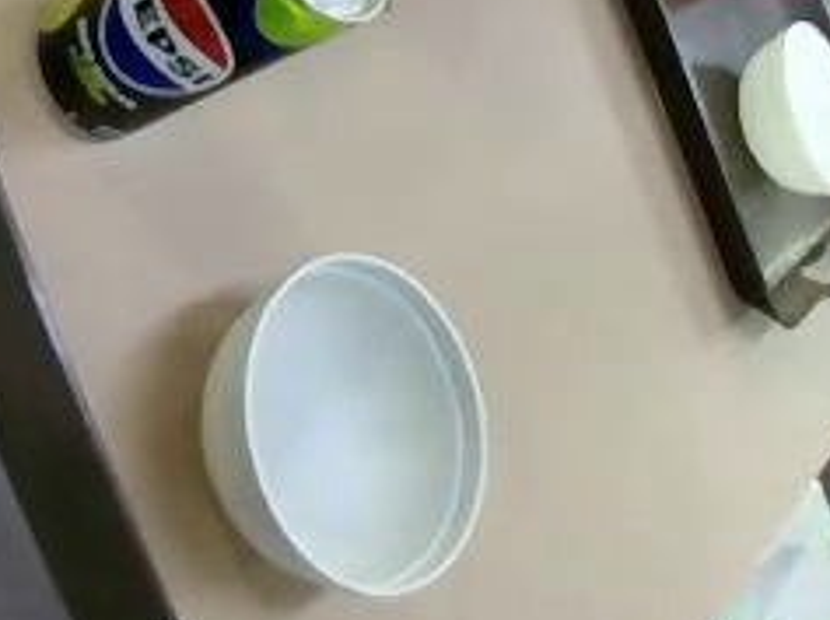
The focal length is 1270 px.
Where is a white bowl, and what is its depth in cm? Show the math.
Pixel: (337, 394)
Endpoints: (344, 257), (344, 586)
Size in pixels = 586 - 257 = 329 px
Actual size: about 11.4 cm
Distance from the camera = focal length * actual size / size in pixels = 1270 * 11.4 / 329 = 44.0 cm
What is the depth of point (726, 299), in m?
0.776
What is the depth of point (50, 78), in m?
0.398
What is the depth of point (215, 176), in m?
0.466
